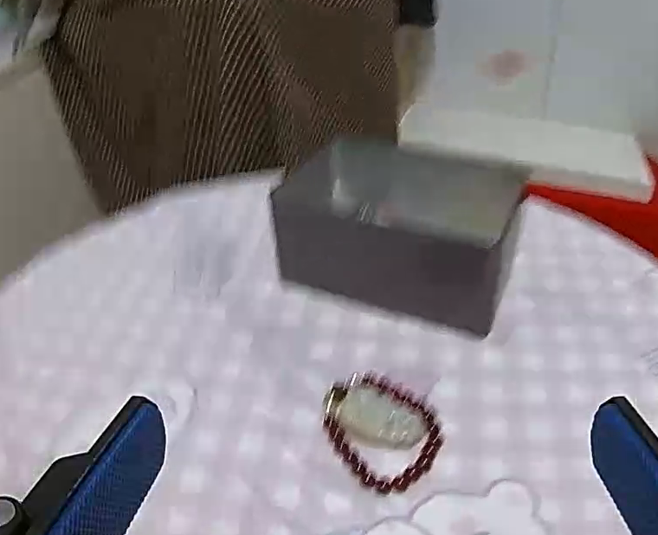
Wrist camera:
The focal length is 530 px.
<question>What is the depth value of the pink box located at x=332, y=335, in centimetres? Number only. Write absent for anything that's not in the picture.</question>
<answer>absent</answer>
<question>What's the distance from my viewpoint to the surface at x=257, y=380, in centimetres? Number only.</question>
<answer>29.7</answer>
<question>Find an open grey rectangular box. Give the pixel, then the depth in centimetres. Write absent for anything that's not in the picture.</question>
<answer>x=396, y=243, 29.4 cm</answer>
